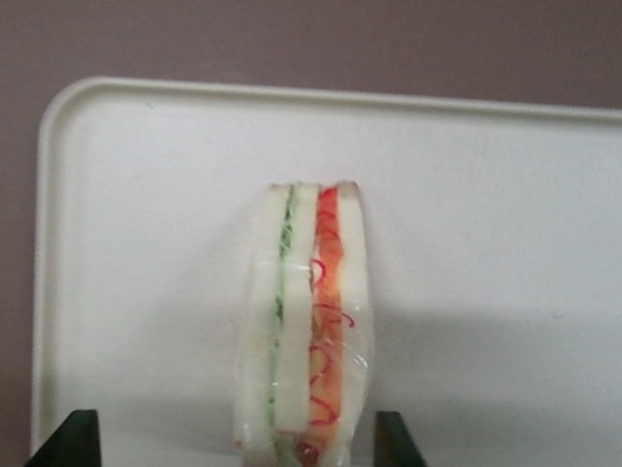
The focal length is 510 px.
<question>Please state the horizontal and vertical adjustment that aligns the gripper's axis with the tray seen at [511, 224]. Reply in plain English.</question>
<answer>Aligning the claw with the tray seen at [511, 224] in the gripper frame takes 136mm to the right and 52mm up.</answer>
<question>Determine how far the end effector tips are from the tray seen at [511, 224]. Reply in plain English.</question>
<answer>Straight-line range from the fingertips to the tray seen at [511, 224]: 185mm.</answer>
